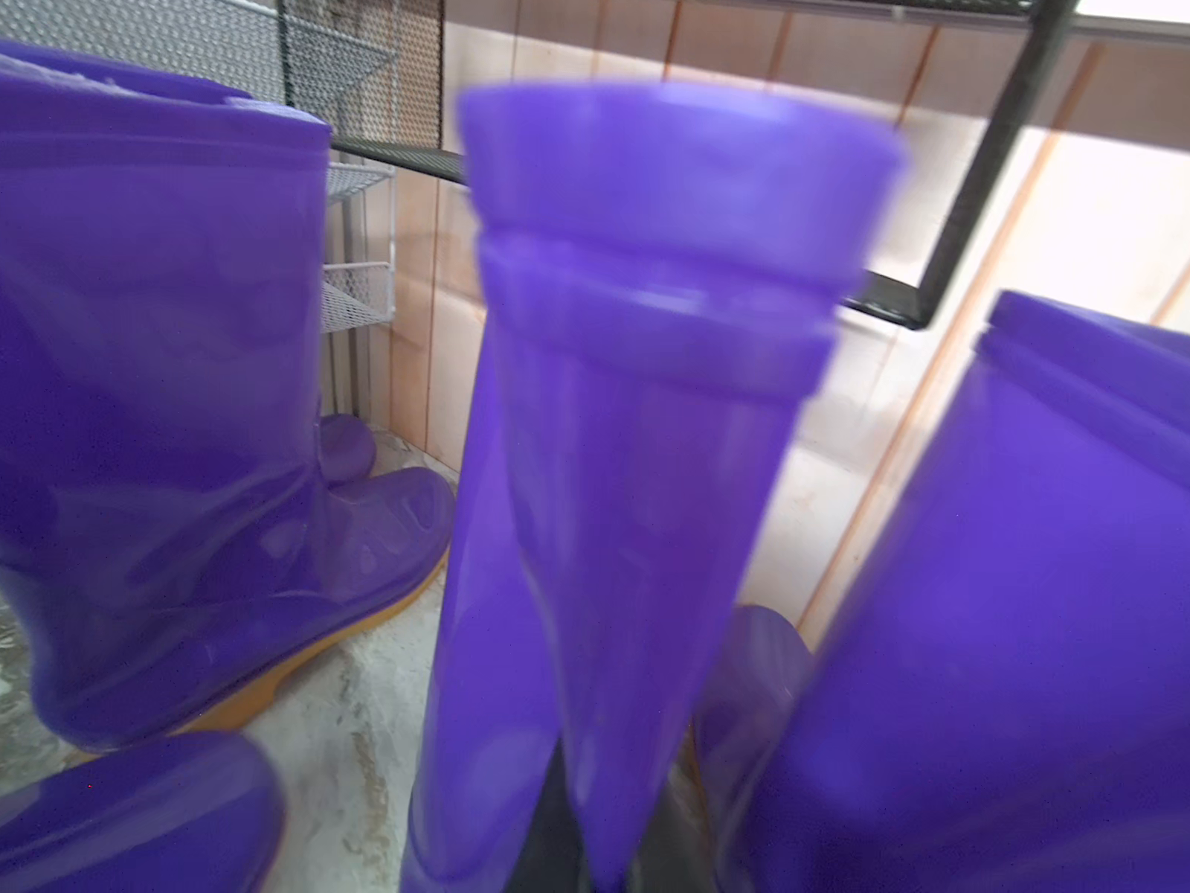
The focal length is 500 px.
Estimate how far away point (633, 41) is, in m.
0.326
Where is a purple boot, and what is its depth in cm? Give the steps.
Location: (123, 475)
Opposite edges: (43, 68), (260, 709)
Span in the image = √((260 - 43)² + (709 - 68)²) = 677 px
Physical span ≈ 26.8 cm
Distance from the camera = focal length × physical span / span in the image = 500 × 26.8 / 677 = 19.8 cm
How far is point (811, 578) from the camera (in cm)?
37.3
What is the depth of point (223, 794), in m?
0.224
